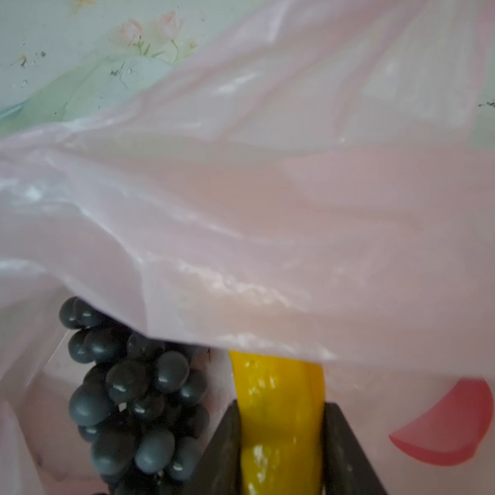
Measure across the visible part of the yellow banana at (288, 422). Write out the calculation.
Real size ≈ 2.3 cm
Opposite edges: (241, 422), (321, 422)
Size in the image = 321 - 241 = 80 px
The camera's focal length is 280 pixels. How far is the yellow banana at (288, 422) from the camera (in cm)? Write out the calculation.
Distance from the camera = focal length * real size / size in the image = 280 * 2.3 / 80 = 8.1 cm
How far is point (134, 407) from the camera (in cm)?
14.3
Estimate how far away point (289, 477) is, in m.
0.073
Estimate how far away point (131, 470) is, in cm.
14.7
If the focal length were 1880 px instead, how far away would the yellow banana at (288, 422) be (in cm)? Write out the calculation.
Distance from the camera = focal length * real size / size in the image = 1880 * 2.3 / 80 = 54.0 cm
